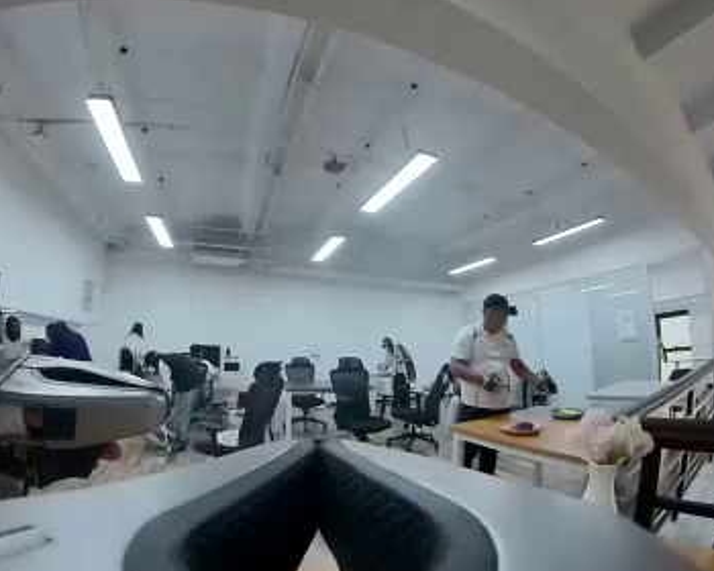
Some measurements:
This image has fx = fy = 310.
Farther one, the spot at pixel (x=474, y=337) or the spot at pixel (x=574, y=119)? the spot at pixel (x=474, y=337)
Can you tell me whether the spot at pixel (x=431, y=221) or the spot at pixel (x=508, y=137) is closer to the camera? the spot at pixel (x=508, y=137)
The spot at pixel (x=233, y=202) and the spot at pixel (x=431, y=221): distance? 3.57 meters
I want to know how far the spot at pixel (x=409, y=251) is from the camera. 6.63 meters
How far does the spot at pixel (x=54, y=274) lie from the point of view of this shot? 3.07 meters
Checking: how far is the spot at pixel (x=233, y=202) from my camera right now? 4.33 meters
